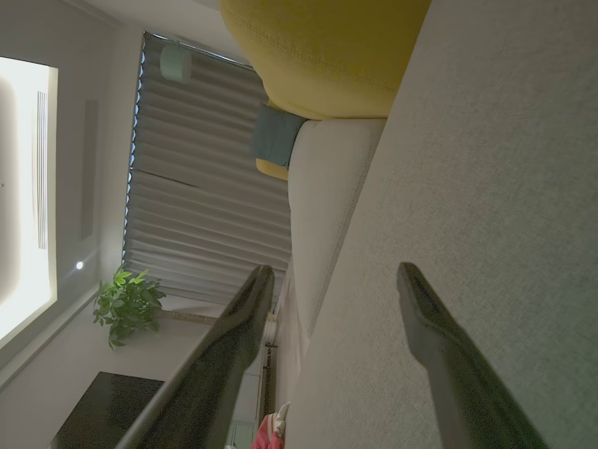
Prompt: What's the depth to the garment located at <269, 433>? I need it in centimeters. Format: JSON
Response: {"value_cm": 59.0}

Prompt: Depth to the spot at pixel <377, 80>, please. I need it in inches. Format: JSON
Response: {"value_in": 21.1}

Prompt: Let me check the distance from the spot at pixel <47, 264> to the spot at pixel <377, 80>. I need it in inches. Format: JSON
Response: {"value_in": 148.2}

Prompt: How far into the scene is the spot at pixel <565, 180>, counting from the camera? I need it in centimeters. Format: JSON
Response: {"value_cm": 12.8}

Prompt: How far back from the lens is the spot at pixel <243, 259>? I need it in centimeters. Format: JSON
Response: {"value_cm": 421.1}

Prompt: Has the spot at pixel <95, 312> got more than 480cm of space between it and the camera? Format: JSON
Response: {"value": false}

